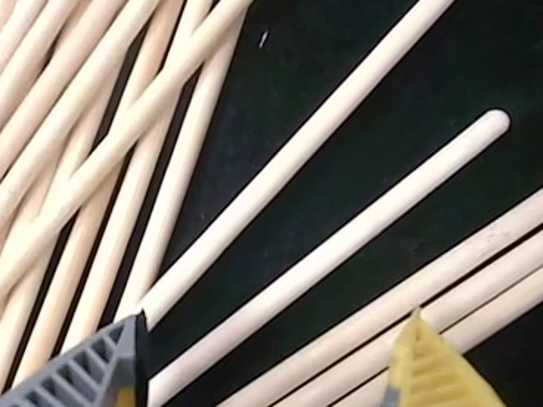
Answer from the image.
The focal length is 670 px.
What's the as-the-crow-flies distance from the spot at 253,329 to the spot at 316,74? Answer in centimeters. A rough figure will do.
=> 6 centimeters.
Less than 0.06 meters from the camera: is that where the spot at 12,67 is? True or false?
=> False.
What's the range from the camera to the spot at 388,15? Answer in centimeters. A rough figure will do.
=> 16 centimeters.
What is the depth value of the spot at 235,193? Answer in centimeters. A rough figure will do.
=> 15 centimeters.
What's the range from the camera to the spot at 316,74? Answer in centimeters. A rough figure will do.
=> 16 centimeters.
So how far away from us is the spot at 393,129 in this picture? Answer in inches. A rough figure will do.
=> 6 inches.
